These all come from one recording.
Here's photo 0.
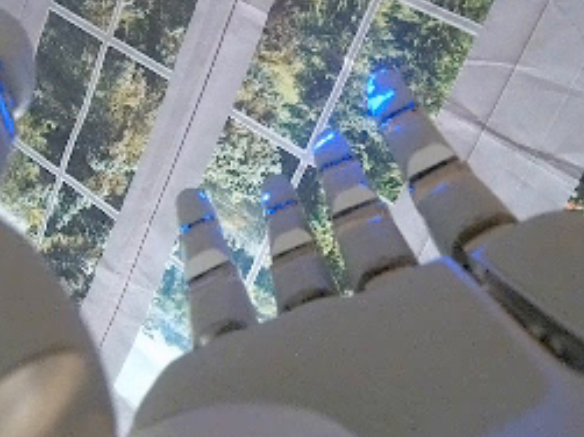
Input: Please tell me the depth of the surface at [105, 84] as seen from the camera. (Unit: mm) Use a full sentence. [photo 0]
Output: From where the picture was taken, the surface at [105, 84] is about 727 mm away.
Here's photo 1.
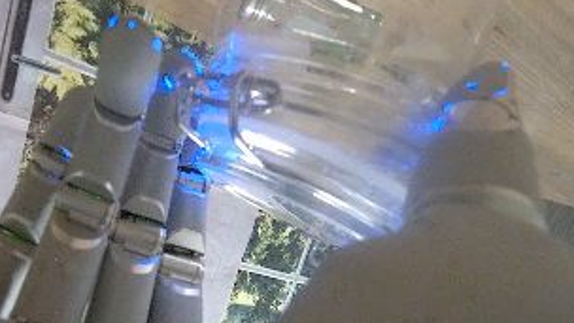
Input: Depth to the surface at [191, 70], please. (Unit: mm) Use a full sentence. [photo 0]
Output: The image puts the surface at [191, 70] at a depth of 673 mm.
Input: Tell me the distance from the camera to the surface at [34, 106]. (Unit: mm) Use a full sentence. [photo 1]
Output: The estimated depth of the surface at [34, 106] from the camera is 496 mm.
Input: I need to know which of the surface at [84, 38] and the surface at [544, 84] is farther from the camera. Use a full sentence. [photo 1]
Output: Looking at the surface at [84, 38] and the surface at [544, 84], the one further back is the surface at [84, 38].
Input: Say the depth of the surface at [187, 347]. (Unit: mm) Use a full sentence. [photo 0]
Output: The distance between the lens and the surface at [187, 347] is 706 mm.
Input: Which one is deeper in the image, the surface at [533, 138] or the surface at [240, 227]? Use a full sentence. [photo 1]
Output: Comparing the surface at [240, 227] with the surface at [533, 138], the object at greater depth is the surface at [240, 227].
